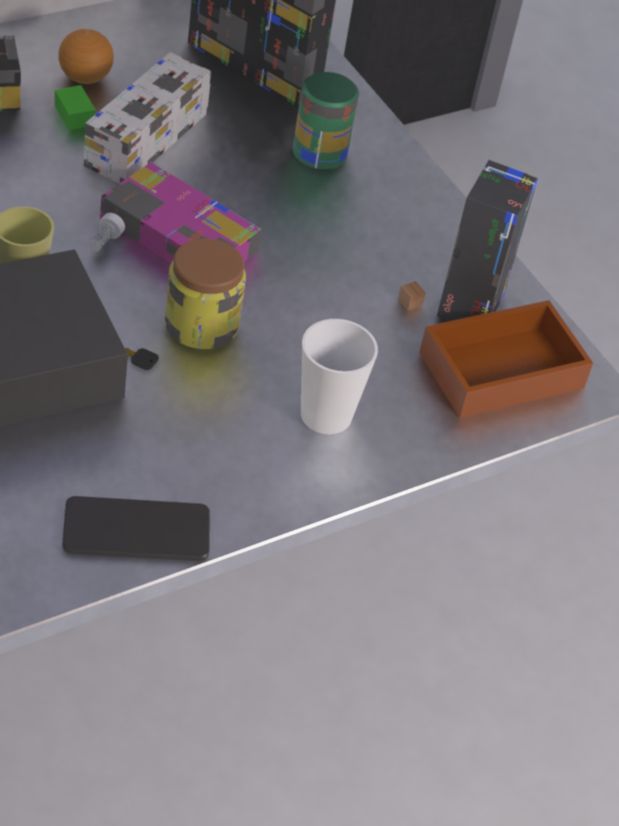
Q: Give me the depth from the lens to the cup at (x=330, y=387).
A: roughly 1.94 metres
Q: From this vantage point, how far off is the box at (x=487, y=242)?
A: roughly 2.06 metres
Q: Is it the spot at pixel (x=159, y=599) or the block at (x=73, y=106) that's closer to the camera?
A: the block at (x=73, y=106)
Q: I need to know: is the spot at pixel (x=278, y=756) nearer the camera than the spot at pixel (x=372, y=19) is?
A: yes
